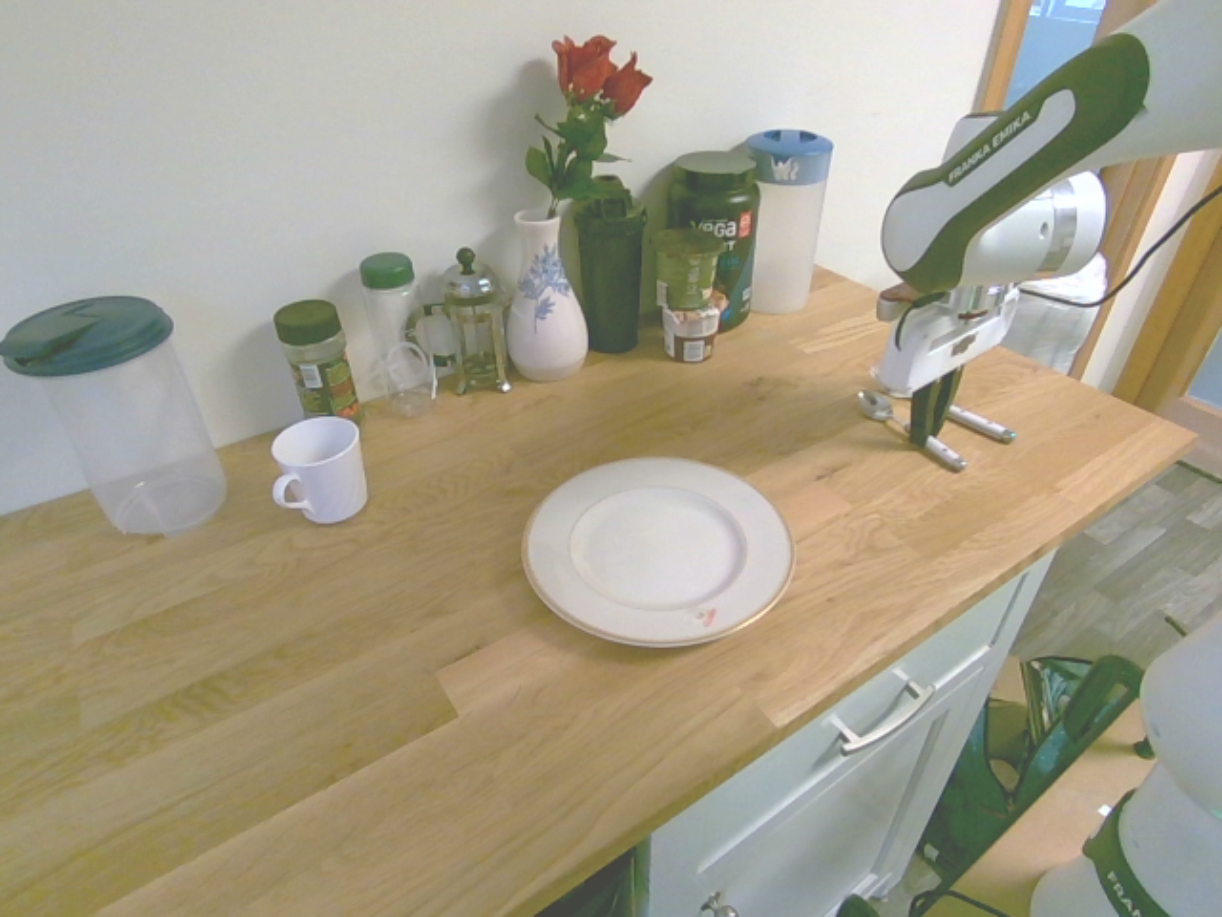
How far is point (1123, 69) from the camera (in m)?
0.436
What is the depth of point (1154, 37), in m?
0.430
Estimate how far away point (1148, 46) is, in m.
0.432
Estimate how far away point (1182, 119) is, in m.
0.433
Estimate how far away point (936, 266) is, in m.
0.604
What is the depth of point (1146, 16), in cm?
43.9
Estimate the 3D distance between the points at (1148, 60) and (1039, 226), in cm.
17.5
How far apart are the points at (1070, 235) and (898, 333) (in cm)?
16.3
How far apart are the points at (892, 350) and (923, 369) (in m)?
0.041
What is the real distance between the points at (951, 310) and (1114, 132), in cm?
29.8
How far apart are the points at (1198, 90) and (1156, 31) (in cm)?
4.3
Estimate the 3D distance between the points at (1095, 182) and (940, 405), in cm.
29.5
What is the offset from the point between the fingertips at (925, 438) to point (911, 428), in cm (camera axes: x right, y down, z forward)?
-2.1, -1.0, -1.5
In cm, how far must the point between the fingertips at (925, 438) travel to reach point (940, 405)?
4.2
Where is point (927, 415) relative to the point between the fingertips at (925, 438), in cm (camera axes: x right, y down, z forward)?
-1.6, -2.4, -4.3
